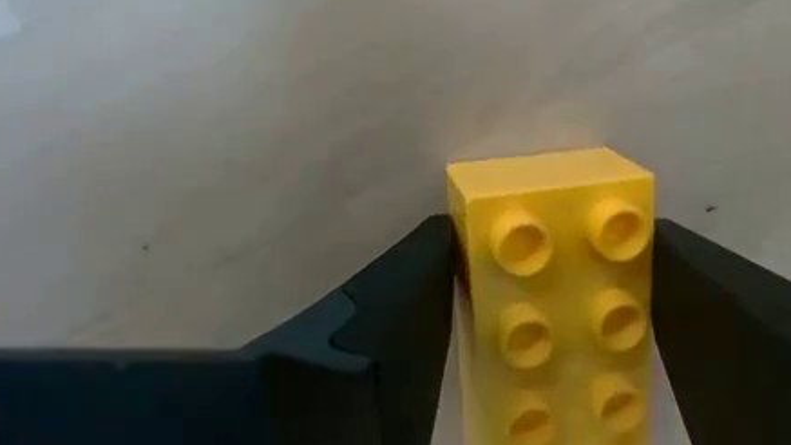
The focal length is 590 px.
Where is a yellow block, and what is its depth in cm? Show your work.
Pixel: (551, 208)
Opposite edges: (462, 304), (648, 304)
Size in the image = 648 - 462 = 186 px
Real size ≈ 3.0 cm
Depth = focal length × real size / size in the image = 590 × 3.0 / 186 = 9.5 cm
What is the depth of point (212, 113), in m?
0.092
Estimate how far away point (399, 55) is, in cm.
9.7
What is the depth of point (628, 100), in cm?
10.8
